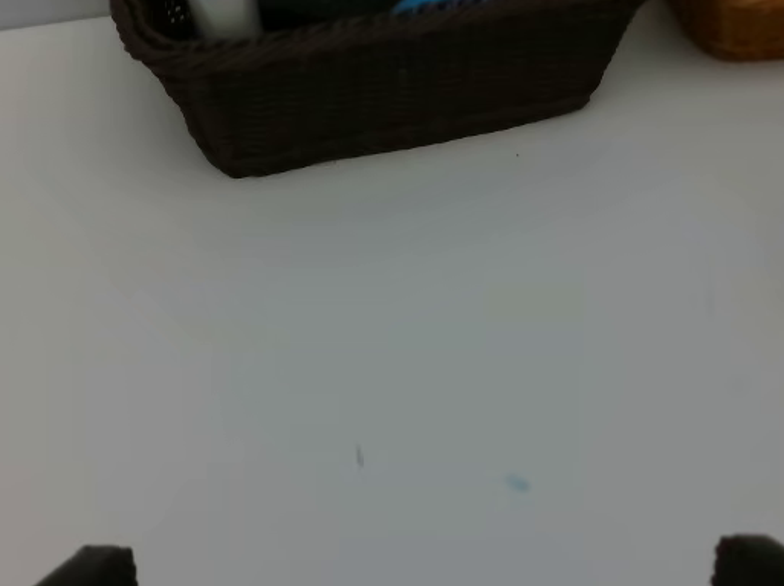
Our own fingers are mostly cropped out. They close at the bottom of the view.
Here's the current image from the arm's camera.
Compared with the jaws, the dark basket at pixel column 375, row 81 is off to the left.
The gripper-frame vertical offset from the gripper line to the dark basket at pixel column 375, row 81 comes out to 1.4 cm up.
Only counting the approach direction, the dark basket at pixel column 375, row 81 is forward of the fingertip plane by 39.2 cm.
